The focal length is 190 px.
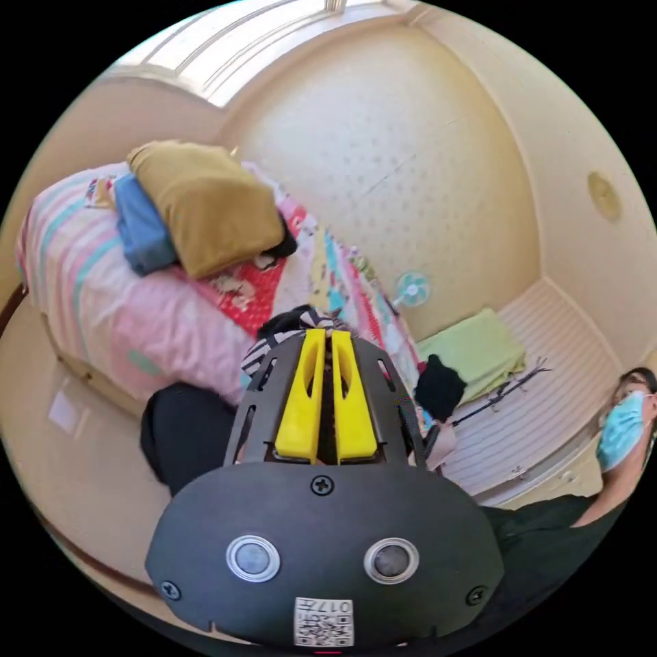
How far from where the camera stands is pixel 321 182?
132.9 centimetres

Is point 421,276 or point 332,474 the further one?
point 421,276

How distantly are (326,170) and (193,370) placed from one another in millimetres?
1742

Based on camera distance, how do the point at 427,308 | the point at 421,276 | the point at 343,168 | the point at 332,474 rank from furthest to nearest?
the point at 427,308, the point at 421,276, the point at 343,168, the point at 332,474

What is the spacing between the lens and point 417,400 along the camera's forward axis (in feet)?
3.275

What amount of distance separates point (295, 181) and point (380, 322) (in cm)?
137.8

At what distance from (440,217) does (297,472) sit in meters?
2.180

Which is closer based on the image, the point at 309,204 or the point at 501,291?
the point at 309,204

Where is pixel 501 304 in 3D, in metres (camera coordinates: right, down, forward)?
(2.590, -0.473, 2.246)

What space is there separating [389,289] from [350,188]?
3.765 ft

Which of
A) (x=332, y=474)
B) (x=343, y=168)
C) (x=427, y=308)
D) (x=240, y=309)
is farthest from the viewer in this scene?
(x=427, y=308)

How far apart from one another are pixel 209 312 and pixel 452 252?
2.301m

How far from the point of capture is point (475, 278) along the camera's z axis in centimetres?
198.1

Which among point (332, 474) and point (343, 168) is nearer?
point (332, 474)

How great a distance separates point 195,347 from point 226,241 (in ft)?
0.646

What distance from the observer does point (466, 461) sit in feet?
5.791

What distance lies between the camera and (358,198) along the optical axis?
56.56 inches

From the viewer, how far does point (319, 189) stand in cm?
137.5

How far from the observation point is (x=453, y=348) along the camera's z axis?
90.95 inches

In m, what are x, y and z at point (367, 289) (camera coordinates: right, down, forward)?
(0.291, -0.378, 1.544)

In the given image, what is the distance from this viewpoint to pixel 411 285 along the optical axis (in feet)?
5.953

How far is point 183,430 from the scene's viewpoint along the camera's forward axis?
0.219 m

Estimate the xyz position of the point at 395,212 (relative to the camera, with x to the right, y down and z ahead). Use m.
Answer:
(0.592, -1.137, 1.514)
